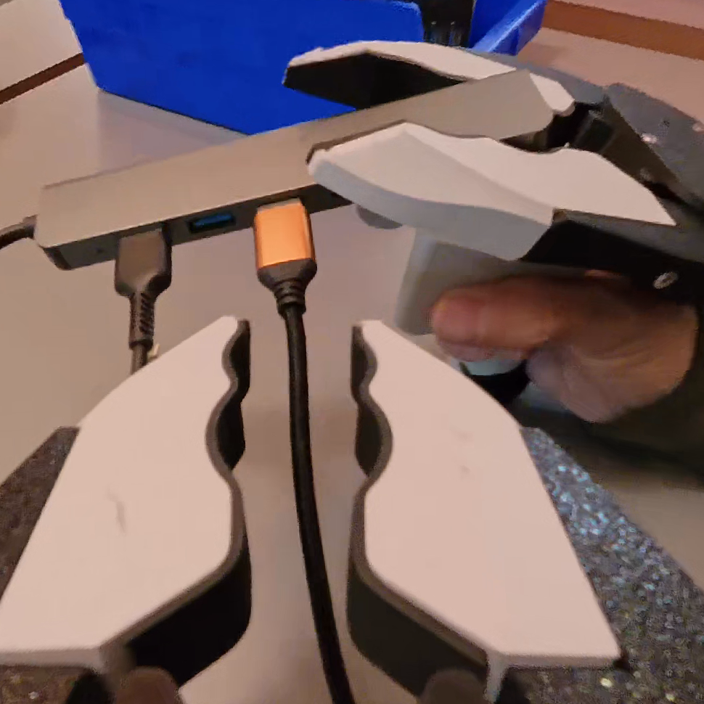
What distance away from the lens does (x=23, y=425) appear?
244 mm

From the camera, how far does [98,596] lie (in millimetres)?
64

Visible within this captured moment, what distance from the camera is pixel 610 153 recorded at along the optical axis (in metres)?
0.188

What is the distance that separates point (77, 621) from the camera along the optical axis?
0.201 ft

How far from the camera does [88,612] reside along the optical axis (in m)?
0.062

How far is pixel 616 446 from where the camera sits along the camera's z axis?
0.251 metres

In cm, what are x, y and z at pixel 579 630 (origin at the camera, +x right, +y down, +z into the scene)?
(2.5, 3.1, 6.6)

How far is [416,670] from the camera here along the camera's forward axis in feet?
0.230

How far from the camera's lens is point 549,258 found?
148 millimetres

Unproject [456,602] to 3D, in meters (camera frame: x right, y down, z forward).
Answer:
(0.012, 0.029, 0.067)

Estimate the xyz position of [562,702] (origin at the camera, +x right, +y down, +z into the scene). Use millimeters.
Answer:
(21, 35, 59)

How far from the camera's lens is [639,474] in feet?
0.796
